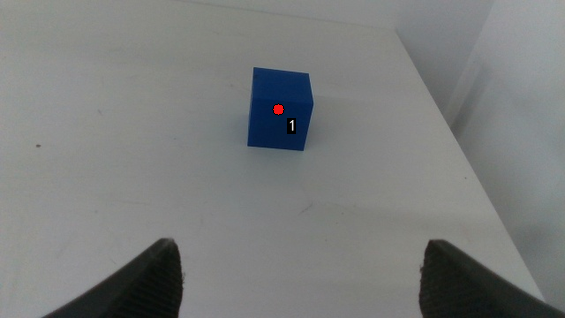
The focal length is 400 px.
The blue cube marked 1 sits 33.4 centimetres from the camera.
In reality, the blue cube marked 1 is 5.2 centimetres wide.
